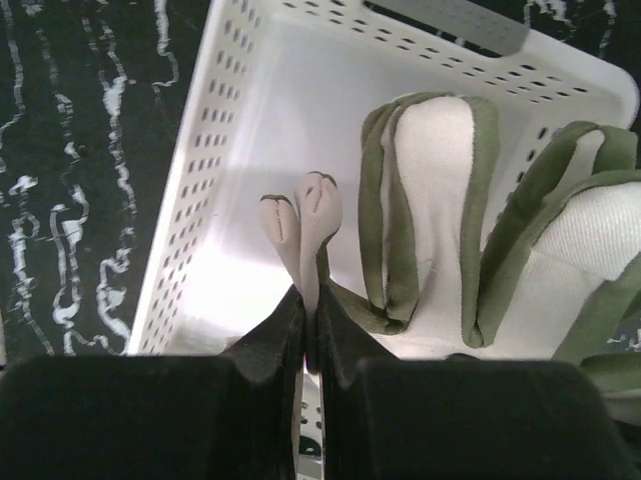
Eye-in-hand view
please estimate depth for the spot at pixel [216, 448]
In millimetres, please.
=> 33 mm
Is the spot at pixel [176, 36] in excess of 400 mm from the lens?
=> no
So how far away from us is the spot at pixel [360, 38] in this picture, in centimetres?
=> 25.3 cm
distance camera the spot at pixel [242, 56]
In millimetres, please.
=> 229 mm
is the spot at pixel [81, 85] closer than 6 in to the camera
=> no
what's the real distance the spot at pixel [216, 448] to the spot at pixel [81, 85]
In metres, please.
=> 0.316 m
